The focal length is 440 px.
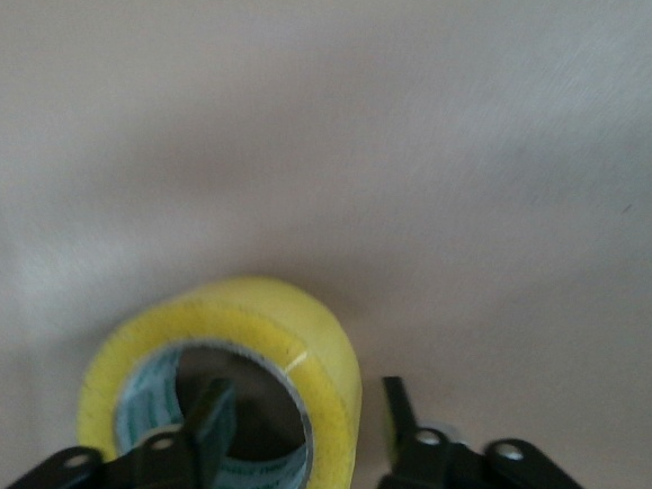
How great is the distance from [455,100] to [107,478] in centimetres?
18.5

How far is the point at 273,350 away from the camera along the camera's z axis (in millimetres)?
147

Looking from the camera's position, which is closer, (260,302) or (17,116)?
(260,302)

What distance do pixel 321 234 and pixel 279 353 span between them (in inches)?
2.69

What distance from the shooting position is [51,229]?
217mm

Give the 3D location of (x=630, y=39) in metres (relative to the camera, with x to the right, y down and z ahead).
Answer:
(0.130, -0.087, 0.180)

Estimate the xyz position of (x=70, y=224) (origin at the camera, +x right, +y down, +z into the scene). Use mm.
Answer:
(-126, -10, 216)

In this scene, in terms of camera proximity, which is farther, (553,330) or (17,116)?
(17,116)

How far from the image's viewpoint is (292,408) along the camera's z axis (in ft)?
0.652

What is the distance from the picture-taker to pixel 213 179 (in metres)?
0.204

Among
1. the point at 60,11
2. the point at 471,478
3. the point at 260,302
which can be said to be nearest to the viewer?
the point at 471,478

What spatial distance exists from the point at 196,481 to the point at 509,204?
0.160 m

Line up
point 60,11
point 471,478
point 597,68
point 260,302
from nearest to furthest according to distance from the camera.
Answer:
point 471,478 < point 260,302 < point 597,68 < point 60,11

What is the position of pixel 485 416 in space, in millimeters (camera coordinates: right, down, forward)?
(74, 80, 200)

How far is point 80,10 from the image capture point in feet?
0.674

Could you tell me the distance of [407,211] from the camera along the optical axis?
198 mm

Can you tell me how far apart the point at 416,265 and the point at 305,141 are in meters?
0.076

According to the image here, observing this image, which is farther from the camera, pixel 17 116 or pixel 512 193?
pixel 17 116

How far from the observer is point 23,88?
213 mm

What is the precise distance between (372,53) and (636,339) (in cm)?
17.4

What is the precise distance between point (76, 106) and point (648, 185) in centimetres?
26.4

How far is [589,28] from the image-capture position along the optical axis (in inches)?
7.14

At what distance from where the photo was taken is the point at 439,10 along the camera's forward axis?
0.621 ft
